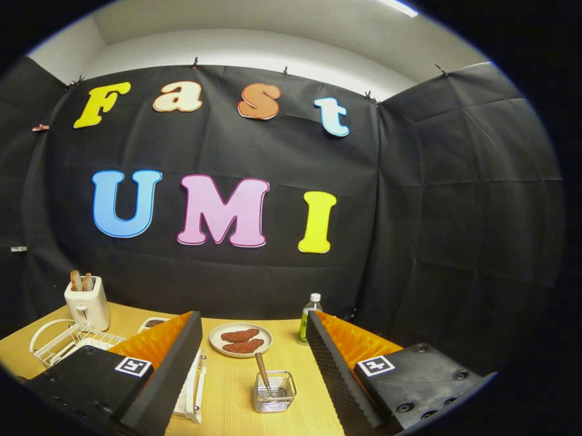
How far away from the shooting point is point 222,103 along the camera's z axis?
787mm

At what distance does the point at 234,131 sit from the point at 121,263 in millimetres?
775

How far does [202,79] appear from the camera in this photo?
0.749 meters

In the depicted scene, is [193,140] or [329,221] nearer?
[193,140]

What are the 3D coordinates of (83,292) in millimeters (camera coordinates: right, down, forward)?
(-596, 249, 366)

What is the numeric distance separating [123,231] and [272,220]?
60.2cm

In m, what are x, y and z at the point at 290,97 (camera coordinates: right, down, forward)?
(0.022, -0.685, 0.909)

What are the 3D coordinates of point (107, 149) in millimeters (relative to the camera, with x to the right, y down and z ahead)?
(-741, -349, 609)

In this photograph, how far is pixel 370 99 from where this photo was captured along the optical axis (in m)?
1.110

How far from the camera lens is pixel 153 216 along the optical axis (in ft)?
2.260

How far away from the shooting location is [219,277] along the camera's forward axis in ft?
2.493

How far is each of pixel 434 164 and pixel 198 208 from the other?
3.314 ft

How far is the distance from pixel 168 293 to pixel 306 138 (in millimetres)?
958

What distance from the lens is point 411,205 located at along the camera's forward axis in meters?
0.867

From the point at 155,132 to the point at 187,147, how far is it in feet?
0.550

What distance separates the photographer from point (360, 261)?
1.012 metres

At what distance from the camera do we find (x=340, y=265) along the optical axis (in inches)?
38.01

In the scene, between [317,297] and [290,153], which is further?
[290,153]

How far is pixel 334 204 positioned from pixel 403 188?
1.175ft

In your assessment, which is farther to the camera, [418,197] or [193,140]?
[418,197]

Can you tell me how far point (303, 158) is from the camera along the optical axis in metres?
0.913
